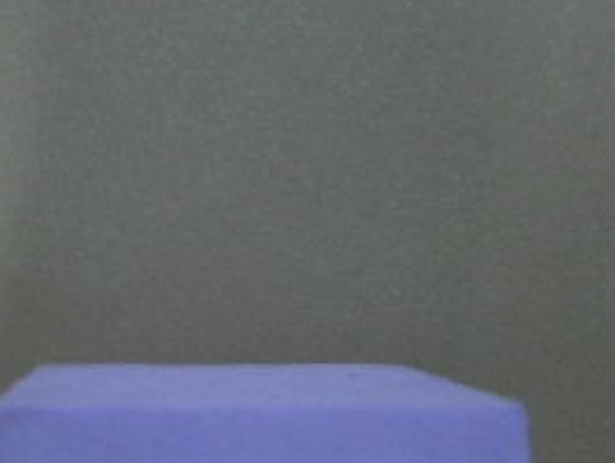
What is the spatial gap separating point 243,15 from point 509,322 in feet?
0.225

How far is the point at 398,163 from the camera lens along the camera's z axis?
18.5 centimetres

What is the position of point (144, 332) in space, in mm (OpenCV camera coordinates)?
(-27, 17, 176)

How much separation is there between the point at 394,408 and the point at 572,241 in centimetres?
7.7

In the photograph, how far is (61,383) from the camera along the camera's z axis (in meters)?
0.144

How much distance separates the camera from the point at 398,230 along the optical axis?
0.184 metres

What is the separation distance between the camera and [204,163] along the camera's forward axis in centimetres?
17.9

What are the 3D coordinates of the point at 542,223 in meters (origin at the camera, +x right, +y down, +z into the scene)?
(0.039, -0.002, 0.188)

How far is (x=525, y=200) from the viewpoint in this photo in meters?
0.188

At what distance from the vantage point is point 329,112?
0.183 m

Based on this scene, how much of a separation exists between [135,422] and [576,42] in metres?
0.112

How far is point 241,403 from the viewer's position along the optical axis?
12.0cm

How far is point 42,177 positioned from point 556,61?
9.0cm

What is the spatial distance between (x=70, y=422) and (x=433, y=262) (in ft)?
0.277

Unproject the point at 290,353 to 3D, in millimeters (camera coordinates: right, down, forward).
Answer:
(-3, 20, 180)

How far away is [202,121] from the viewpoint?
18.0 centimetres

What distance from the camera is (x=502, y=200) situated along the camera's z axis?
18.7cm
